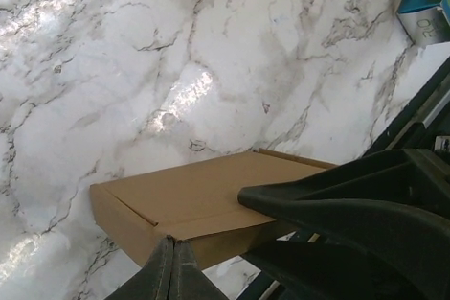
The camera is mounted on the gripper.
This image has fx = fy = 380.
* **sideways move to the partly brown cardboard box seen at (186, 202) (cm):** right 0.3
* **forward distance from the jaw tips along the gripper's pointing direction to the partly brown cardboard box (cm):** 4.0
